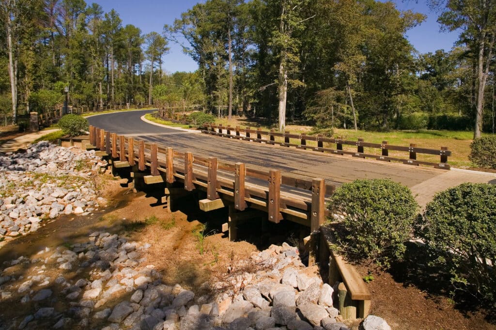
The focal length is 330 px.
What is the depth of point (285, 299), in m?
5.21
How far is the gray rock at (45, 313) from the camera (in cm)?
644.5
